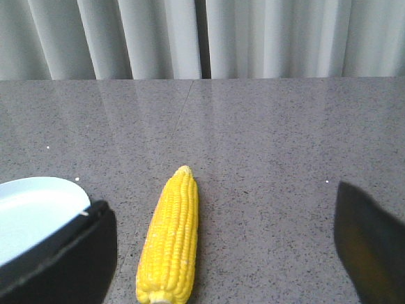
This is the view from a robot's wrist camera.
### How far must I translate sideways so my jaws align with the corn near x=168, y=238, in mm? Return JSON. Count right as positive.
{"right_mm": -53}

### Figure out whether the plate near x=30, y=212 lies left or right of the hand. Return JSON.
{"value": "left"}

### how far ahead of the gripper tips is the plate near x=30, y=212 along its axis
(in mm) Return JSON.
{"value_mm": 256}

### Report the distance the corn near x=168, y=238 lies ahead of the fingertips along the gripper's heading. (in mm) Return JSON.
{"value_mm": 166}

